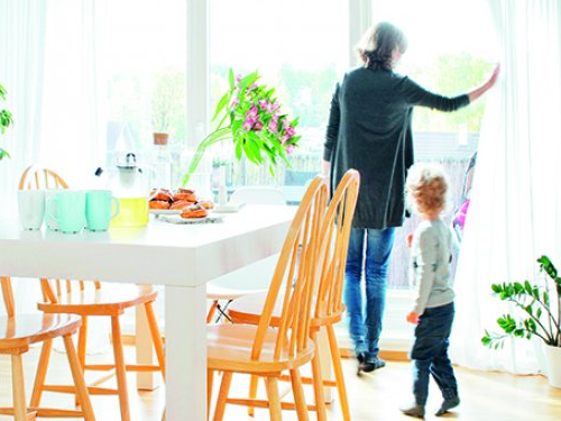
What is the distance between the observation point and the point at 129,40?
445cm

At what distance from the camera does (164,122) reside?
14.5 feet

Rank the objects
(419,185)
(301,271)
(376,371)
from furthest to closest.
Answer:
1. (376,371)
2. (419,185)
3. (301,271)

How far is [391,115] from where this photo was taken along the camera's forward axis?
3.64m

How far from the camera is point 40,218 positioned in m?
2.10

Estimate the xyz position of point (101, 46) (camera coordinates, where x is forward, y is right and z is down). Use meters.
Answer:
(4.22, -0.88, -0.81)

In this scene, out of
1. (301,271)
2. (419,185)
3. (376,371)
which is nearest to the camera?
(301,271)

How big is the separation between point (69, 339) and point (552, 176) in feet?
7.54

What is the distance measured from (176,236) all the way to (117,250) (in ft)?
0.76

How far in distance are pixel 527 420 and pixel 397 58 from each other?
1.52m

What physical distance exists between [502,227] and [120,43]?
2109mm

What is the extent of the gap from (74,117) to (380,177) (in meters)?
1.60

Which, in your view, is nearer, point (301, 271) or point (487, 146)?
point (301, 271)

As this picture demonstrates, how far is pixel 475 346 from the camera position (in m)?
3.94

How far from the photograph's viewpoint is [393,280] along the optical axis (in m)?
4.34

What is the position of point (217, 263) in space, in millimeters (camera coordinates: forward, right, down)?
(1912, -140, 117)

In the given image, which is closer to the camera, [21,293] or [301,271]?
[301,271]

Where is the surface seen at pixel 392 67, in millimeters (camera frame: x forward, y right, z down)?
(3682, 465, -596)

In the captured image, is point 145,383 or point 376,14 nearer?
point 145,383

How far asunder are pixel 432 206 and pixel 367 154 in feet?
2.02

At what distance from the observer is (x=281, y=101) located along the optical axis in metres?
4.32

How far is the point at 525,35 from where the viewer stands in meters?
3.89

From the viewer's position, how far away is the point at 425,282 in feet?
10.1
